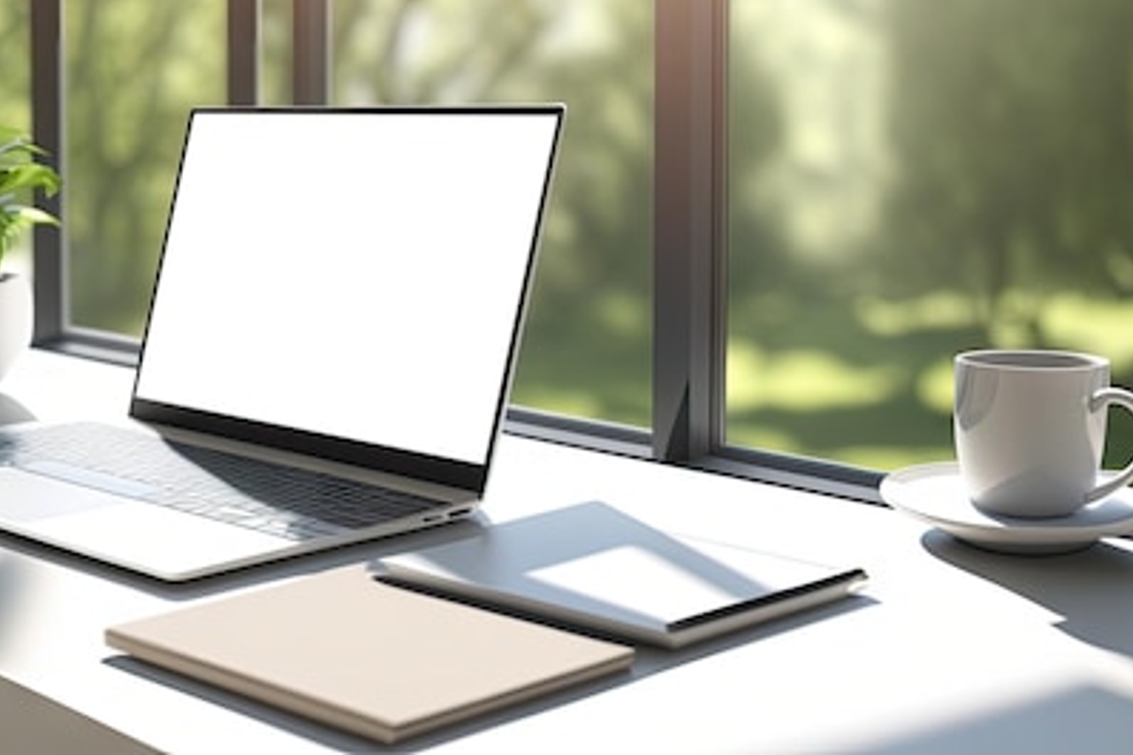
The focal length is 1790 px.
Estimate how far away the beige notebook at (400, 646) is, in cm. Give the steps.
Endpoints: (105, 633), (632, 662)
Actual size ~ 24.2 cm
Size in the image = sqrt((632 - 105)**2 + (662 - 633)**2) = 528 px
Distance from the camera = focal length * actual size / size in the image = 1790 * 24.2 / 528 = 82.0 cm
